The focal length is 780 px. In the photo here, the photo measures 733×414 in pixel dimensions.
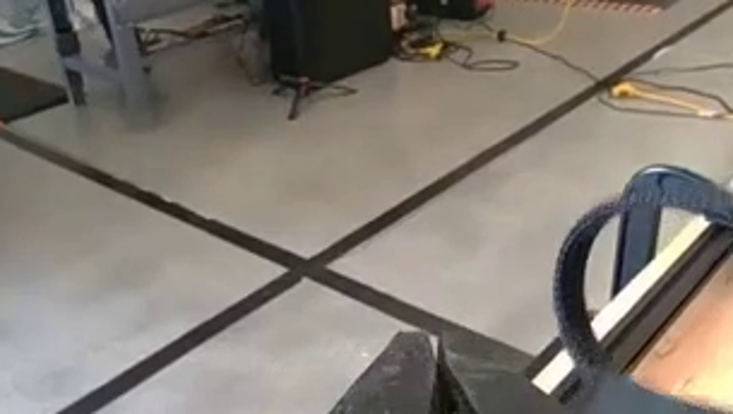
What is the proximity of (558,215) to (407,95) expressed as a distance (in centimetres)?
128.8

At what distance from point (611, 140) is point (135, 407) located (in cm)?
191.6

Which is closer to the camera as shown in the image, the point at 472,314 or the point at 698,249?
the point at 698,249

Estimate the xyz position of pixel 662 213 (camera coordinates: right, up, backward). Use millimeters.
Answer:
(249, -5, -656)

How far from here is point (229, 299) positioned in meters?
2.155

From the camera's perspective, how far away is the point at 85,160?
3.149 m

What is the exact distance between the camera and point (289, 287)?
2.177m

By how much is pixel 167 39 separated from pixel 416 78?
1.349 metres

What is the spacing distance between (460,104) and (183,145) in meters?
1.166

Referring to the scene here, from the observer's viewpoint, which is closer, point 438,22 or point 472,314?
point 472,314

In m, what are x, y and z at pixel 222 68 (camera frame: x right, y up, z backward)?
(-0.751, 0.717, -4.090)

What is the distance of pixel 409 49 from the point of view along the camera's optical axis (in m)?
4.014

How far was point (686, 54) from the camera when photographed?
143.25 inches

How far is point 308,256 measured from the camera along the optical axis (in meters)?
2.321

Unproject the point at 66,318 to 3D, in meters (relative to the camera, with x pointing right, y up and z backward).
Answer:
(-0.832, -0.310, -2.143)

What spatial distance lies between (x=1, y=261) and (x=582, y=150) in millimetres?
2005

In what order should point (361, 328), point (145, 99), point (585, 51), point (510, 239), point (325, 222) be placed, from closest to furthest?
point (361, 328) < point (510, 239) < point (325, 222) < point (145, 99) < point (585, 51)

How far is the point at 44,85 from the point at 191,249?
209.3cm

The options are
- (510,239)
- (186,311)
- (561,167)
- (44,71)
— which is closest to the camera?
(186,311)

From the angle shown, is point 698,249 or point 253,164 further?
point 253,164

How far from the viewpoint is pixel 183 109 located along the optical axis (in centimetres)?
358.3

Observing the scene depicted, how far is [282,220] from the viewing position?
8.361 ft

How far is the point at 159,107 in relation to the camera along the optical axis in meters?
3.644
